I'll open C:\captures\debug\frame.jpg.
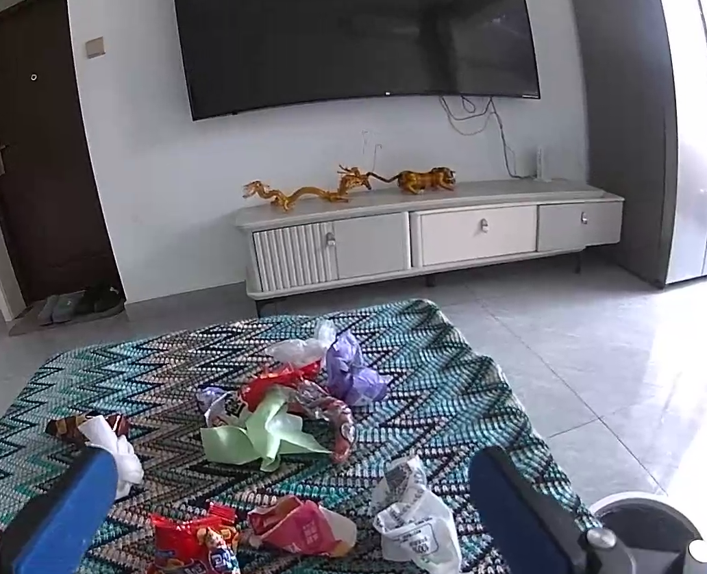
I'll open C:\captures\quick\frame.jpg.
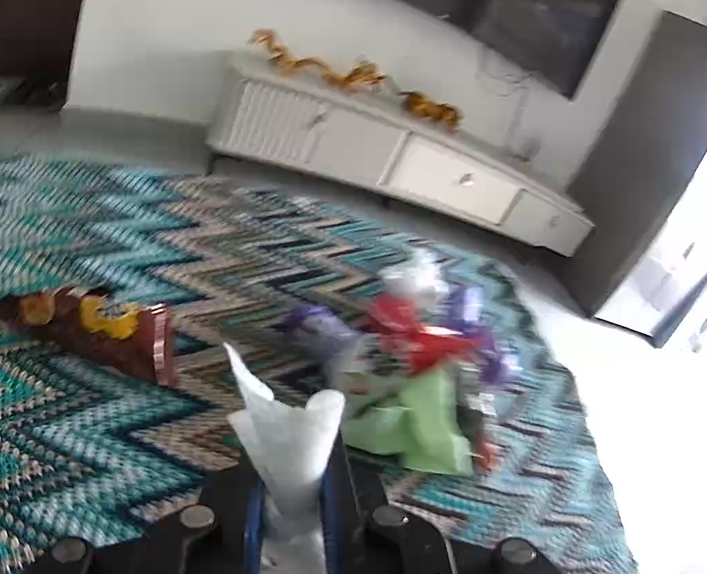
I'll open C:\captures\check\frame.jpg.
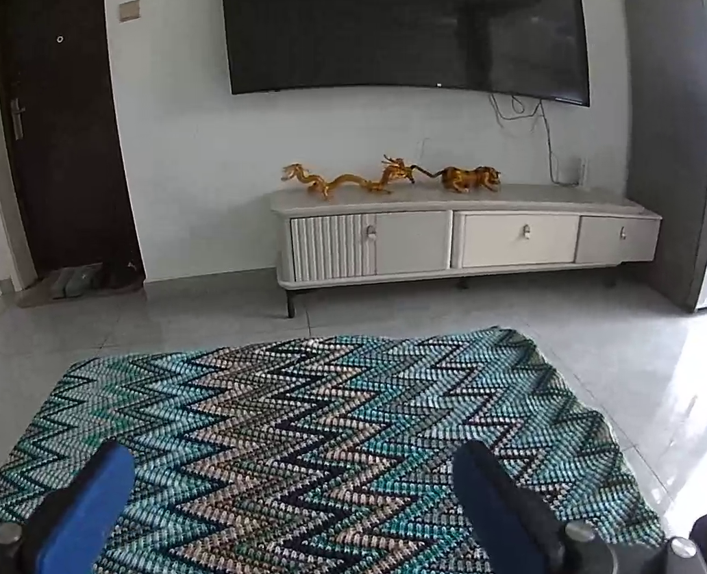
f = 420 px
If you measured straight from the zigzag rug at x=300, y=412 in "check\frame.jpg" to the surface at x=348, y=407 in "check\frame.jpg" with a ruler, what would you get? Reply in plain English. As the crow flies, the zigzag rug at x=300, y=412 in "check\frame.jpg" to the surface at x=348, y=407 in "check\frame.jpg" is 45 millimeters.
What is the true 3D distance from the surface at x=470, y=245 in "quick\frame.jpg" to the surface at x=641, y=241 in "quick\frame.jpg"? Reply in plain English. The straight-line distance between the surface at x=470, y=245 in "quick\frame.jpg" and the surface at x=641, y=241 in "quick\frame.jpg" is 887 millimeters.
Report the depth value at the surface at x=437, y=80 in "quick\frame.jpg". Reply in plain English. The surface at x=437, y=80 in "quick\frame.jpg" is at a depth of 1567 millimeters.
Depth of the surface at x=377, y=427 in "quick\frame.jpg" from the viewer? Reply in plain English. The distance between the camera and the surface at x=377, y=427 in "quick\frame.jpg" comes out to 200 millimeters.
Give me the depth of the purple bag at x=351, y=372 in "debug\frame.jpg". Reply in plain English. The distance between the camera and the purple bag at x=351, y=372 in "debug\frame.jpg" comes out to 364 millimeters.
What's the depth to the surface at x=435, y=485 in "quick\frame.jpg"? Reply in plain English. The depth at the surface at x=435, y=485 in "quick\frame.jpg" is 227 millimeters.
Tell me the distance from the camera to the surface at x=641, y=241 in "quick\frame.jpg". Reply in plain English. The distance from the camera to the surface at x=641, y=241 in "quick\frame.jpg" is 1666 millimeters.
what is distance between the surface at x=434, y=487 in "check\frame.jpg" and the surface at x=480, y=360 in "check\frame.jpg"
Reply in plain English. The vector from the surface at x=434, y=487 in "check\frame.jpg" to the surface at x=480, y=360 in "check\frame.jpg" has a length of 181 millimeters.
